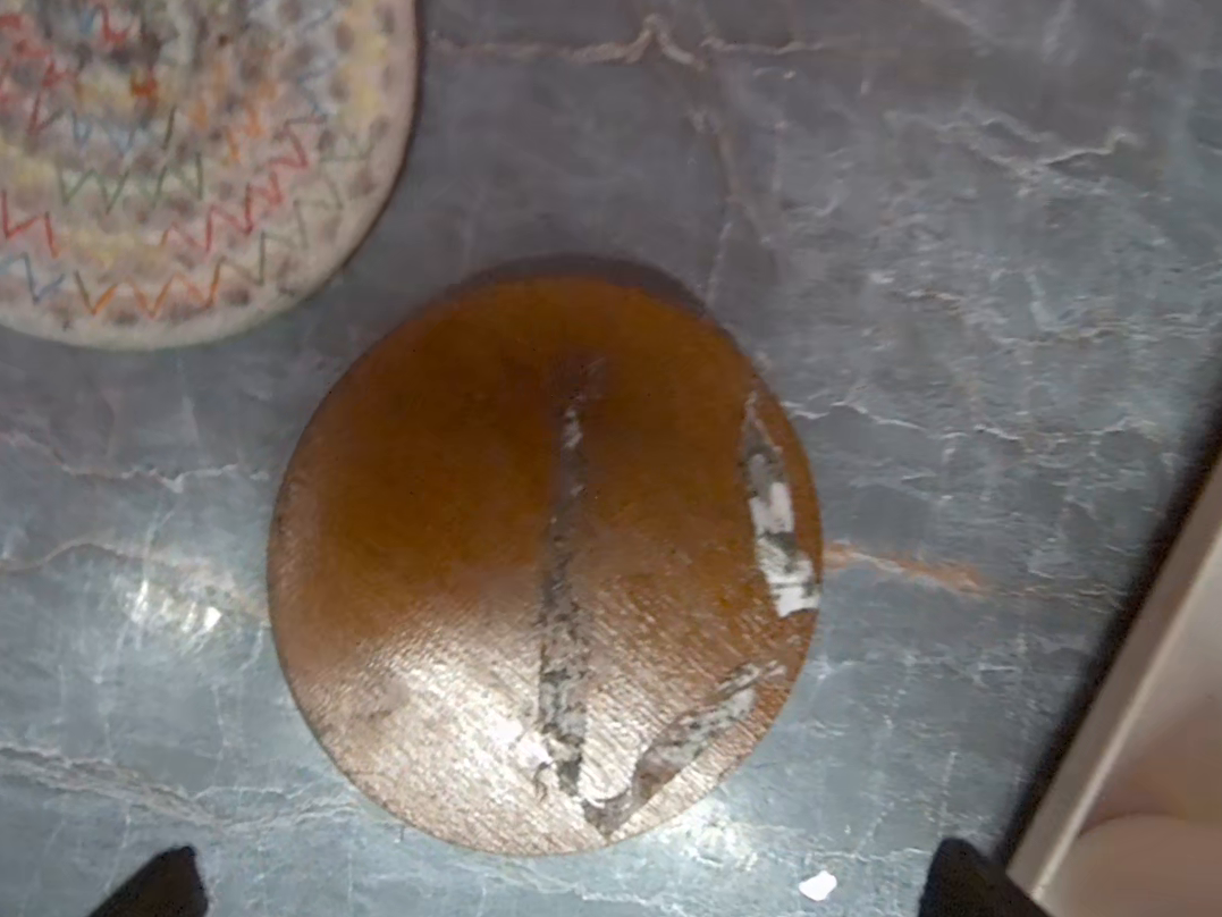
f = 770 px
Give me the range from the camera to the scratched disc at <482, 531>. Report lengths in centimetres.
Around 14.8 cm.
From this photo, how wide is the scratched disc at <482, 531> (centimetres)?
It's about 10.9 cm across.
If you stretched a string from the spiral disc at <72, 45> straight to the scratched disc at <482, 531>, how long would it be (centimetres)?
Around 10.6 cm.
